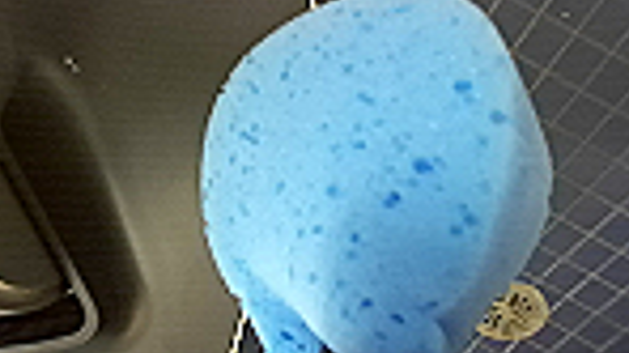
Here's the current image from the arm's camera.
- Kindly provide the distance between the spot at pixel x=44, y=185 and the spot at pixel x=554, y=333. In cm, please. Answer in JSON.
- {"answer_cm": 78.3}
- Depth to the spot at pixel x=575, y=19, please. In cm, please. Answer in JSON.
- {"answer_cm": 48.1}
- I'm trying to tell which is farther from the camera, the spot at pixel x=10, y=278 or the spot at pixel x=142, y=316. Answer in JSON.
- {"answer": "spot at pixel x=142, y=316"}
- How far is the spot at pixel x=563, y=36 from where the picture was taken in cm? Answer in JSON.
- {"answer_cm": 49.0}
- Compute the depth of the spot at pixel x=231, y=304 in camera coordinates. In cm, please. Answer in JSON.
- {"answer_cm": 29.1}
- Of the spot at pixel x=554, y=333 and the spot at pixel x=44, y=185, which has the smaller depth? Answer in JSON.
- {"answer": "spot at pixel x=44, y=185"}
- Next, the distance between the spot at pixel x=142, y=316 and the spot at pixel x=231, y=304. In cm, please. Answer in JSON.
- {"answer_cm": 8.4}
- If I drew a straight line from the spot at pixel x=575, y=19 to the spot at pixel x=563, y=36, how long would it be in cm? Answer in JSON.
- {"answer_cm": 2.2}
